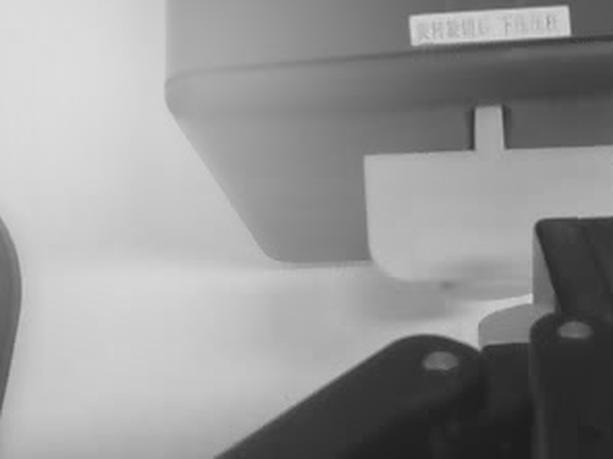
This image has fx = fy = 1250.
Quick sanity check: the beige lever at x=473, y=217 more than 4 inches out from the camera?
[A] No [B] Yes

B

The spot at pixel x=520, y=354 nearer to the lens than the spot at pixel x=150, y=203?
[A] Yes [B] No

A

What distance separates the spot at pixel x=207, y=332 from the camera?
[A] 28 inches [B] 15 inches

B

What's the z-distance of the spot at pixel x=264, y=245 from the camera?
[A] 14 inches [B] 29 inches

A

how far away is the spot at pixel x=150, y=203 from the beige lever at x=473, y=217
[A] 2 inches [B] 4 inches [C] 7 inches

C

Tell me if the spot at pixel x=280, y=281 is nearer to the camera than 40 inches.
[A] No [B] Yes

B

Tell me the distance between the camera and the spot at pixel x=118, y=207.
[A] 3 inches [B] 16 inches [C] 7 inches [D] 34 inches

B

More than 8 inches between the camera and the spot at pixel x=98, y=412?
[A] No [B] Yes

B

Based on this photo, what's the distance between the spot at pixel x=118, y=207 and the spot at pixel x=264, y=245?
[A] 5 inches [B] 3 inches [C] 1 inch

B

